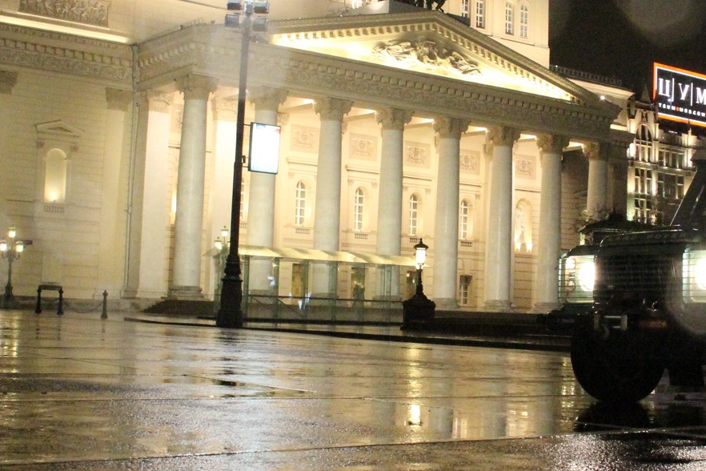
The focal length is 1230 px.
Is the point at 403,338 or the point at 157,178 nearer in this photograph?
the point at 403,338

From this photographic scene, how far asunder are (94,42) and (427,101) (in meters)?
15.9

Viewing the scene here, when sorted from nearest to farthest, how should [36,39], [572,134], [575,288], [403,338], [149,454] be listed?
[149,454]
[575,288]
[403,338]
[36,39]
[572,134]

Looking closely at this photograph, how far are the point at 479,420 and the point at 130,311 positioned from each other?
45185 mm

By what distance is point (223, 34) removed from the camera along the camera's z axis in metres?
52.8

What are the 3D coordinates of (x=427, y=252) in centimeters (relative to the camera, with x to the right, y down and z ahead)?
(393, 90, 6447)

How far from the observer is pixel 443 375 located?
15961 millimetres

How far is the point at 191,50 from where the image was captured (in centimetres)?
5324

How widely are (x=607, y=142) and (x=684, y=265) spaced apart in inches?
2309

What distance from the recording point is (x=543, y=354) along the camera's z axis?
24.5 meters

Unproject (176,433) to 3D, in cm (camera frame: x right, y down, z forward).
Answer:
(-117, 132, 837)

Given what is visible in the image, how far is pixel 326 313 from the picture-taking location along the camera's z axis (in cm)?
5224

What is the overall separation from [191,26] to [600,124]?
82.6 ft

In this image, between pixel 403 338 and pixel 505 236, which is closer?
pixel 403 338

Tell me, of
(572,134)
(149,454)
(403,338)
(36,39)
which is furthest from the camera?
(572,134)

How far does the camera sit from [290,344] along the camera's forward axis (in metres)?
25.4

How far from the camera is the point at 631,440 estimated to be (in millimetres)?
8907

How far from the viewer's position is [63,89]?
57.2 m

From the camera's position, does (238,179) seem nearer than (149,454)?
No

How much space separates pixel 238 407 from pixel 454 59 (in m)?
52.7

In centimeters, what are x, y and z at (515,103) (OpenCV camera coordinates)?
(842, -684, 6359)

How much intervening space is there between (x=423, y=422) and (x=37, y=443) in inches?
125

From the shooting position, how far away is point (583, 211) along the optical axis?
238 feet
